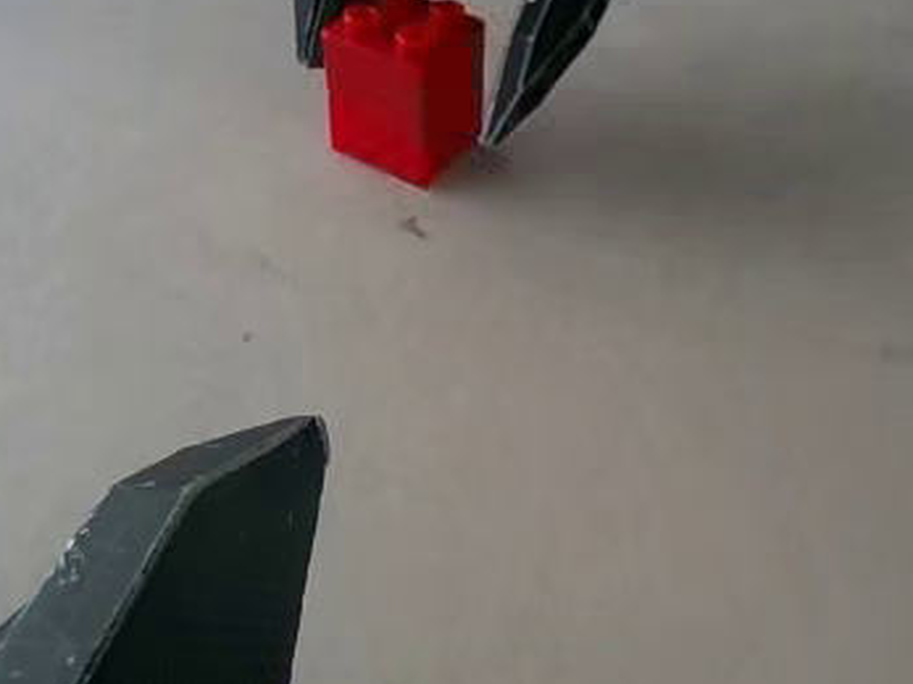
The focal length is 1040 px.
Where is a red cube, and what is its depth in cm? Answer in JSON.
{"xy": [403, 82], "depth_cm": 26.0}
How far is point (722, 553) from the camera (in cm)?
20.7
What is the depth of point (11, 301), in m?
0.239
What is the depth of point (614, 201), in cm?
27.6
